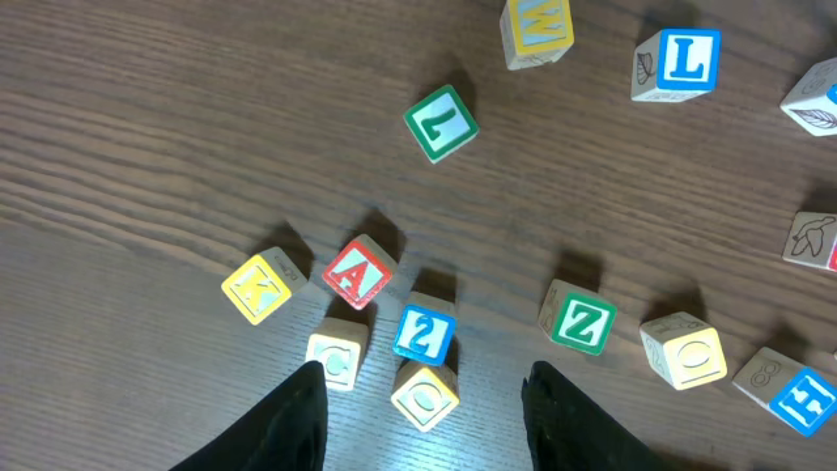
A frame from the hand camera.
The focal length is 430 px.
How far must I translate sideways so my jaws align with the yellow-faced cube at <682, 340>?
right 143 mm
Relative move from jaws to the block at <678, 56>?
right 131 mm, up 60 mm, forward 162 mm
How far should you strafe to line up with the wooden cube at <259, 287>?
left 89 mm
What's the forward offset of the yellow-faced cube at <682, 340> from the fingertips along the tool axis?
about 112 mm
